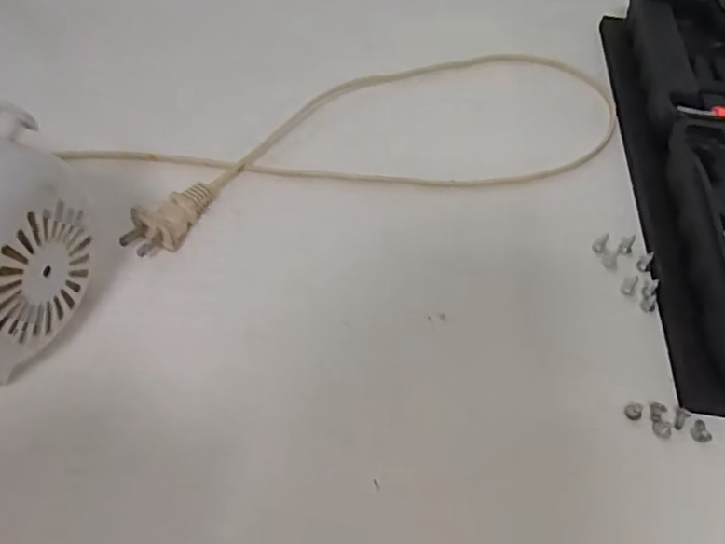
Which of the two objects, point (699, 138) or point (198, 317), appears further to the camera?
point (699, 138)

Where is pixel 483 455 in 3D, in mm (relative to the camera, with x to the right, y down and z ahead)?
(52, 78, 254)

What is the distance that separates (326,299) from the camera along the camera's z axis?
0.307 metres

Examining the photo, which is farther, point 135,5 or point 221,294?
point 135,5

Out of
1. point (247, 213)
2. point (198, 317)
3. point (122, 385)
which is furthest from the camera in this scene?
point (247, 213)

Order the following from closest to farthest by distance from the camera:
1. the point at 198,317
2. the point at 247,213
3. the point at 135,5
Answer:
the point at 198,317 < the point at 247,213 < the point at 135,5

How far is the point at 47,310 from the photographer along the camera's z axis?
0.818 feet

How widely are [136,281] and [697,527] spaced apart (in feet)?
0.900

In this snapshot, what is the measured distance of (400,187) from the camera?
0.351 metres

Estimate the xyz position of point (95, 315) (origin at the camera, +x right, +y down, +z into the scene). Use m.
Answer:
(-0.129, 0.021, 0.288)

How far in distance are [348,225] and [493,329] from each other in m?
0.099

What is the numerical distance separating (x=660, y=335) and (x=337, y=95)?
24.0cm

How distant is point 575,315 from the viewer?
30.4 centimetres

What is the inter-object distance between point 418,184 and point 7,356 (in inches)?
8.90

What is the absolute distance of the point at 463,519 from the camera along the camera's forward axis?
234mm

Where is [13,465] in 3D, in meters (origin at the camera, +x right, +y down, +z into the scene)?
(-0.136, 0.075, 0.232)

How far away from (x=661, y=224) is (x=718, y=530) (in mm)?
160

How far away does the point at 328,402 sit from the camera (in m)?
0.271

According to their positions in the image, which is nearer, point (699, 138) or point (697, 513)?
point (697, 513)

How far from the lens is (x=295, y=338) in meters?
0.292

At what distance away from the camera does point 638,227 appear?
0.342 metres

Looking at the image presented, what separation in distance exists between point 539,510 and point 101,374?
0.196 metres

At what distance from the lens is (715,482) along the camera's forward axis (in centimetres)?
25.3
